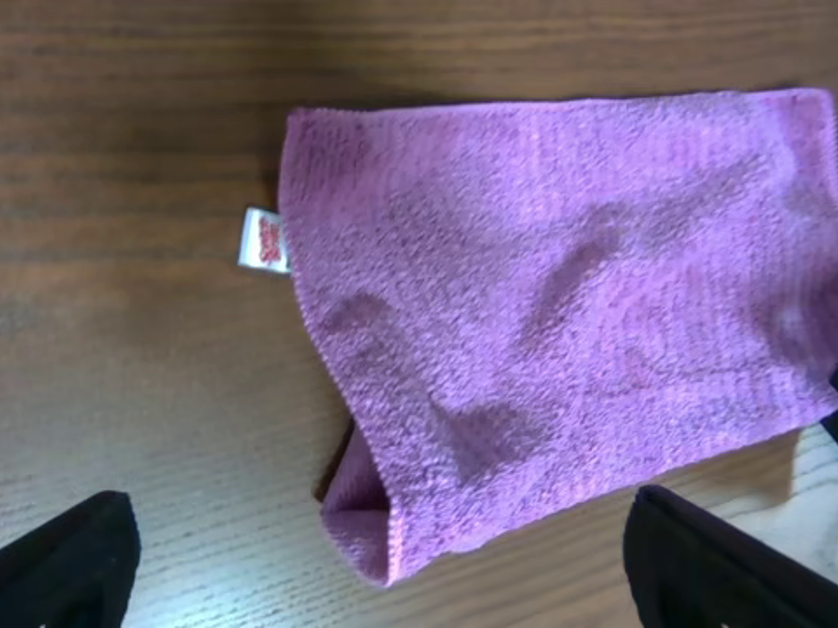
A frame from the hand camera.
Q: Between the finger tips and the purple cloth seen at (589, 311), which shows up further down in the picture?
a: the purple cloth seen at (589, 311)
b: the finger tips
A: b
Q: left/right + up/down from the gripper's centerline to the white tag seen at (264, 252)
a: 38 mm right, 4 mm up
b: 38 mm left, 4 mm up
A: b
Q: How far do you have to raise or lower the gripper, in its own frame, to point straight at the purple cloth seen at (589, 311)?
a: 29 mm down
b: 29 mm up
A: a
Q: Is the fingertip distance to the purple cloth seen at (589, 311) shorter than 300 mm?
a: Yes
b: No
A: a
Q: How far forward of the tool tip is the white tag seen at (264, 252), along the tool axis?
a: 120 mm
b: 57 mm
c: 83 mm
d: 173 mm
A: a
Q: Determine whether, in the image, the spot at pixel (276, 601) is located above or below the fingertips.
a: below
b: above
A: a
